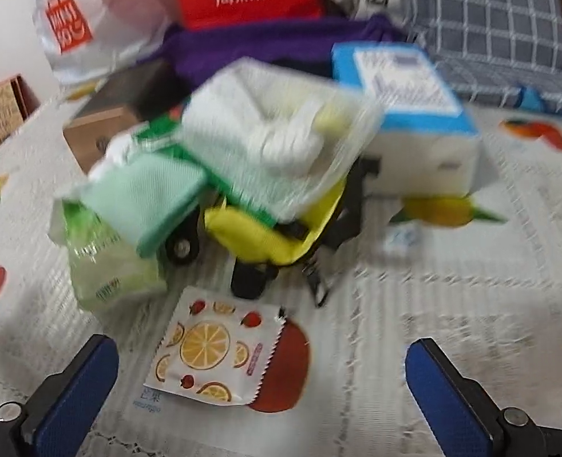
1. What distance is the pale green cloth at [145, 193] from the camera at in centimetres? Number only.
19.4
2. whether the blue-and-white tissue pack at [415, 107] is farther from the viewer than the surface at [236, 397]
yes
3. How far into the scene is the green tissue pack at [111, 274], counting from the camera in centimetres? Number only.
17.9
